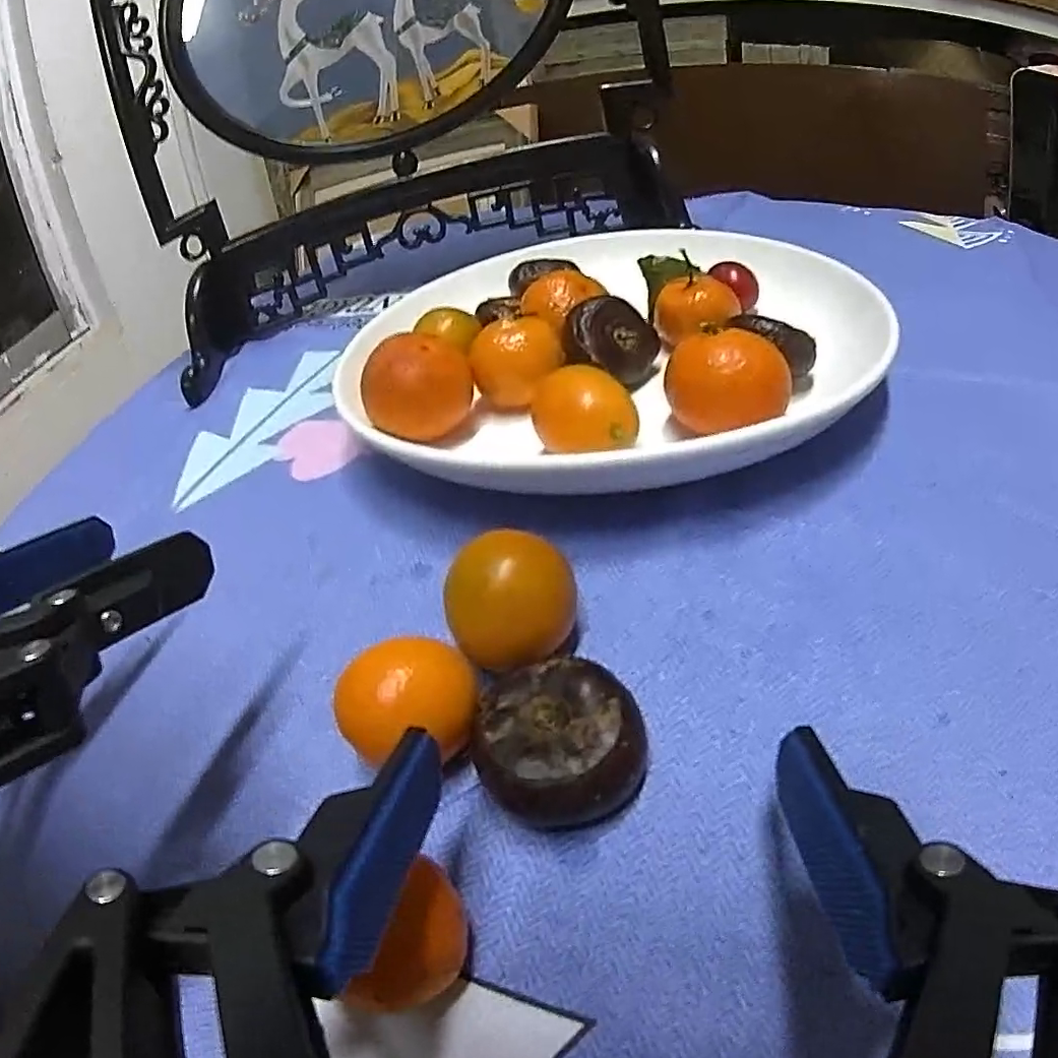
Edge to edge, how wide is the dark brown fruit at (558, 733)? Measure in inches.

1.5 in

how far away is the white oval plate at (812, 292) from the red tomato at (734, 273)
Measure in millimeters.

42 mm

